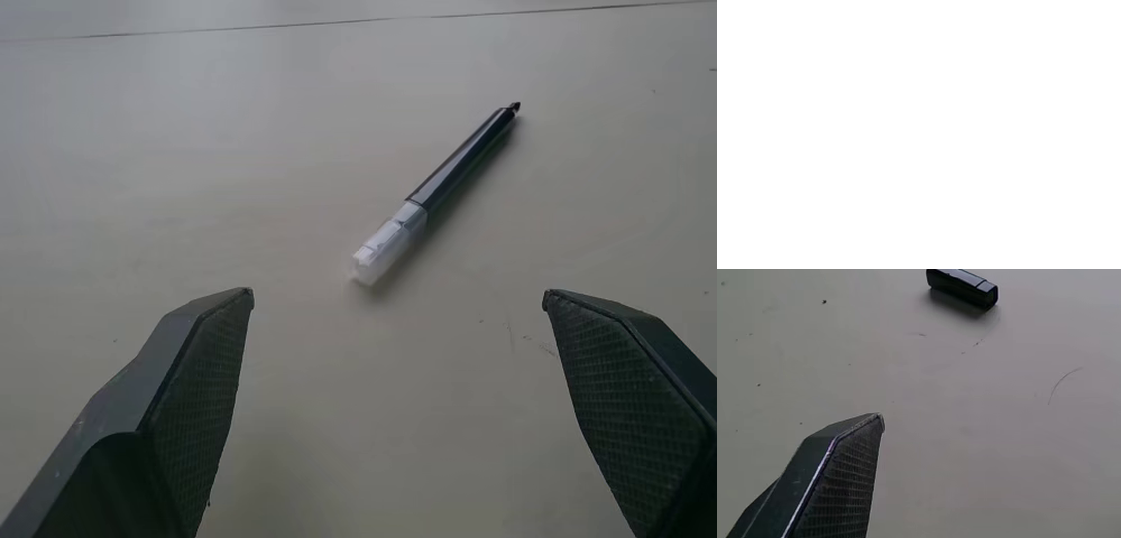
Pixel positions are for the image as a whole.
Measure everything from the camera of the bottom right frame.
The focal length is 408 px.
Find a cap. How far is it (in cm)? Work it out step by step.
Position in the image: (961, 285)
Edges: (926, 270), (998, 299)
Apparent size = √((998 - 926)² + (299 - 270)²) = 78 px
Physical size ≈ 3.4 cm
Depth = focal length × physical size / apparent size = 408 × 3.4 / 78 = 17.8 cm
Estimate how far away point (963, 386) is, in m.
0.145
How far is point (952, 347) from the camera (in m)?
0.159
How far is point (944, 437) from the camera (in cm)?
12.9
